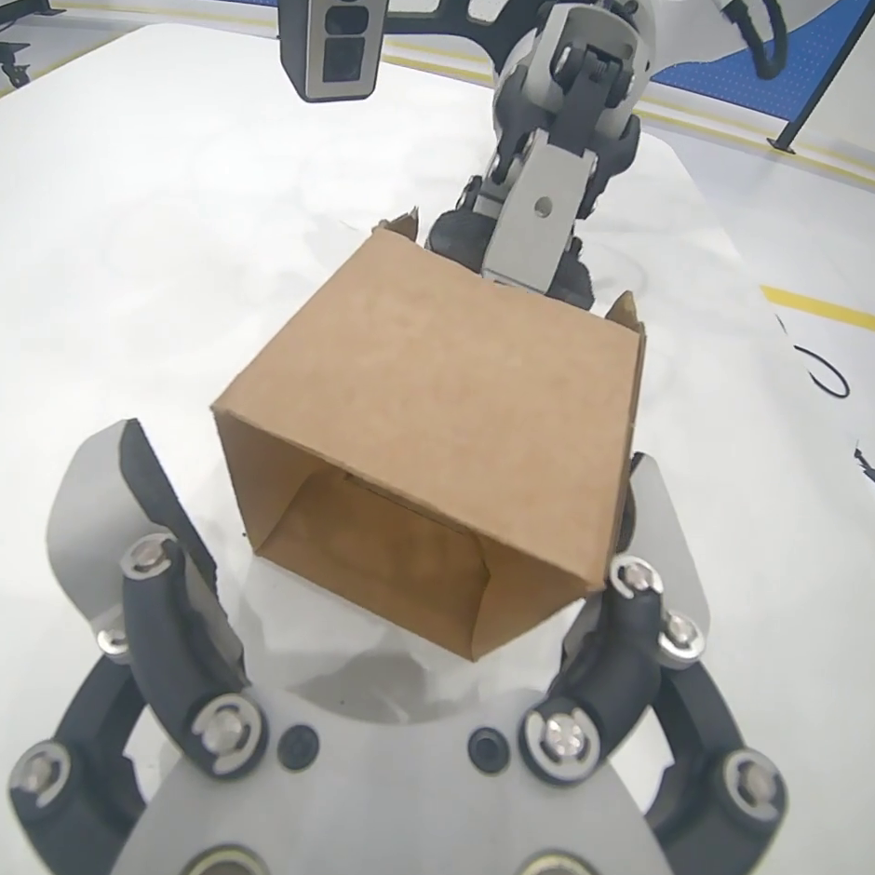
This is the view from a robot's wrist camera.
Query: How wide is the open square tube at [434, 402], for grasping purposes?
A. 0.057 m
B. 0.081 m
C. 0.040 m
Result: B.
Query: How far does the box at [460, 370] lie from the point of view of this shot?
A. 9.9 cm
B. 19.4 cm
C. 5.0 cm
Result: A.
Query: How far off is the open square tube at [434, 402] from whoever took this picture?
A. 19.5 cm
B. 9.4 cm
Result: B.
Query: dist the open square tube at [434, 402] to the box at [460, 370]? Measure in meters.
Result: 0.011 m
